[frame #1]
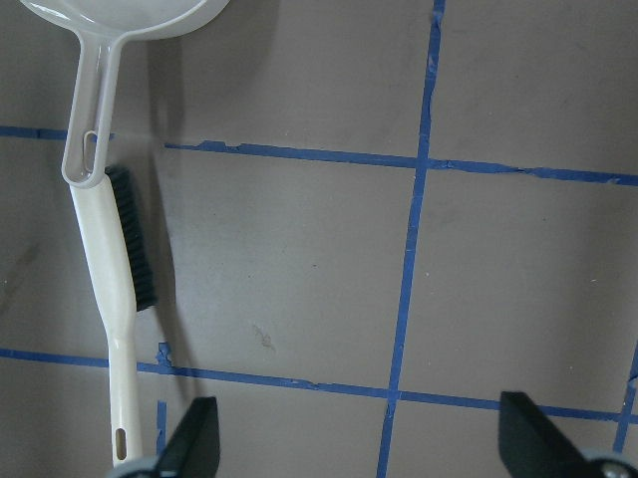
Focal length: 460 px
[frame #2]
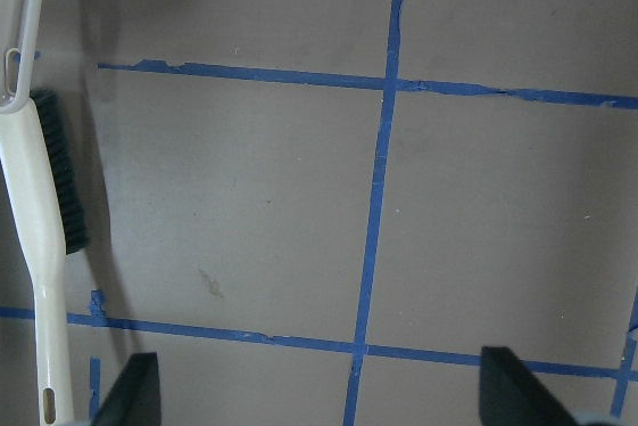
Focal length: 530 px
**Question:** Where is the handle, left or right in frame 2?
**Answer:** left

